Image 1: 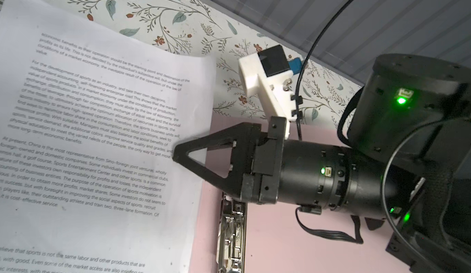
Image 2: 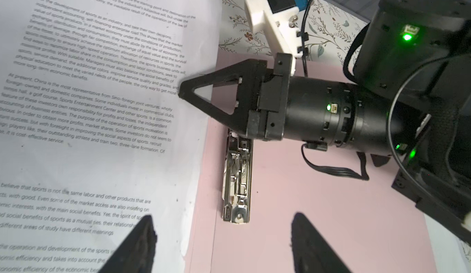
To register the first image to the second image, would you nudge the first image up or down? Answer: Up.
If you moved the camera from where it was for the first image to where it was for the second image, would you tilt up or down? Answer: Down.
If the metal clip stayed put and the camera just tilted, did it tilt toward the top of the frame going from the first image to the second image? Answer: No.
